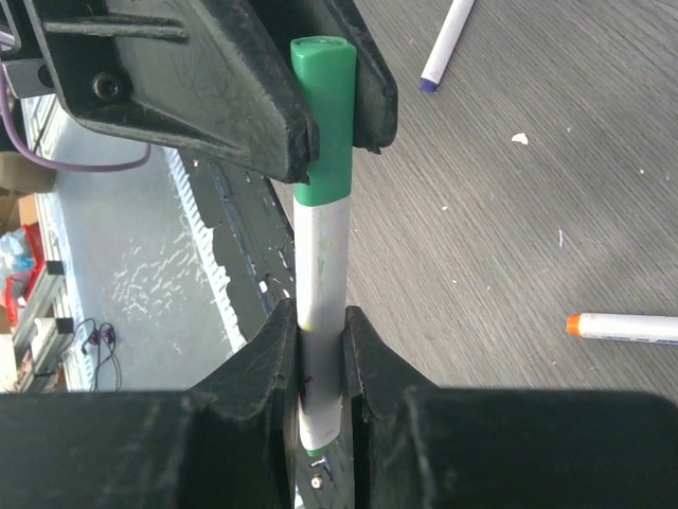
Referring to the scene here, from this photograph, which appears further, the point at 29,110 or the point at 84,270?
the point at 29,110

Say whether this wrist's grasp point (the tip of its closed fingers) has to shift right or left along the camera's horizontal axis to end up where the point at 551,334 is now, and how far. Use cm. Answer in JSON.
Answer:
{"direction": "right", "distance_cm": 12.6}

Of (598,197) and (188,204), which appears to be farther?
(188,204)

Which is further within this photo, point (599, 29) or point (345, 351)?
point (599, 29)

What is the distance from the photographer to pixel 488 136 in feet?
0.95

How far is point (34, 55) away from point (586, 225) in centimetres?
25.6

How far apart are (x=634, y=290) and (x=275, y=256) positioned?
0.28 metres

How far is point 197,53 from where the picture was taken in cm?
8.7

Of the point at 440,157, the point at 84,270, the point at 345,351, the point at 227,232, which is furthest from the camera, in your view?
the point at 84,270

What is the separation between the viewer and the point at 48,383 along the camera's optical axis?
83.8 cm

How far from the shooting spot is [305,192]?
9.4cm

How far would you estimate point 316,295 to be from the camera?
0.11 meters

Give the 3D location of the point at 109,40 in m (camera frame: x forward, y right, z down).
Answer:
(0.115, -0.058, -0.054)

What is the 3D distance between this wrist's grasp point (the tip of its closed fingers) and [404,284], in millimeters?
186

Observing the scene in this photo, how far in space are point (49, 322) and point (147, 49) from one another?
2.747 feet

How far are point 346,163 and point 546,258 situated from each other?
0.684 feet

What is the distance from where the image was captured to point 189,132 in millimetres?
101

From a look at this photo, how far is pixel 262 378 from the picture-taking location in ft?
0.28

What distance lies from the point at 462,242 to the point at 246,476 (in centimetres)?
26.5

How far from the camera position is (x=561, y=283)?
25.8 cm

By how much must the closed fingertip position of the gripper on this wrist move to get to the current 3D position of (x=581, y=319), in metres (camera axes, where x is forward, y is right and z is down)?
(0.093, 0.133, 0.015)

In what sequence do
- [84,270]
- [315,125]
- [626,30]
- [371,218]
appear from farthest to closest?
1. [84,270]
2. [371,218]
3. [626,30]
4. [315,125]

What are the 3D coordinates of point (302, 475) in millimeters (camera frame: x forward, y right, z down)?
(378, -30, 184)

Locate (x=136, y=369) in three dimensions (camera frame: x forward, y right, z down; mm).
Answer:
(590, -265, 150)

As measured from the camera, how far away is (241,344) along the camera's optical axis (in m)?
0.45

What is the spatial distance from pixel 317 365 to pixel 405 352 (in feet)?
0.72

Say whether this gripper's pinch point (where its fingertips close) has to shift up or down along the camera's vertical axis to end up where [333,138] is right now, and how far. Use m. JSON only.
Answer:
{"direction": "up", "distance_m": 0.042}
